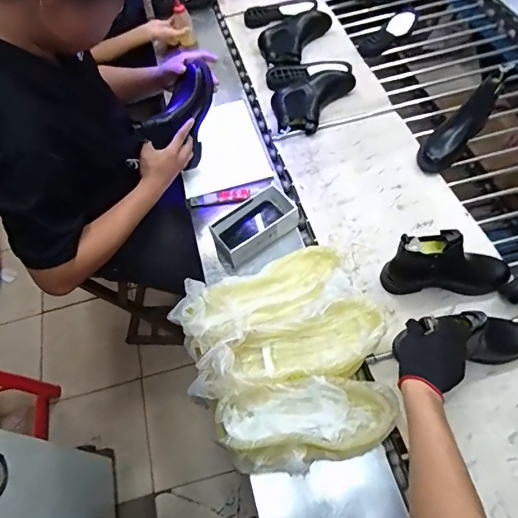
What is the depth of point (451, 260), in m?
0.756
